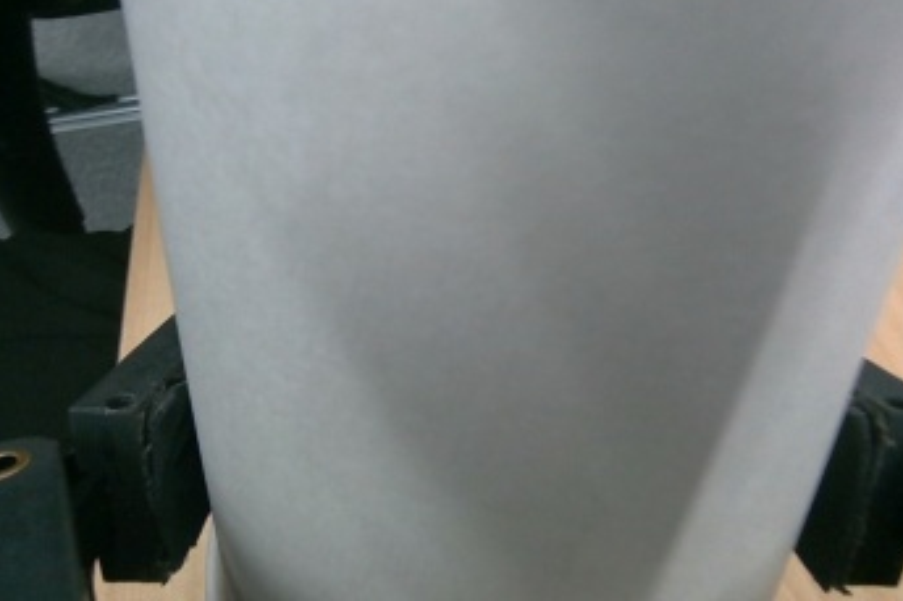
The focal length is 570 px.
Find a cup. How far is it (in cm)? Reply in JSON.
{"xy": [552, 274], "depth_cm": 4.3}
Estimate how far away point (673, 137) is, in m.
0.039
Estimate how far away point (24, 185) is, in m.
0.445
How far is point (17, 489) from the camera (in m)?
0.057
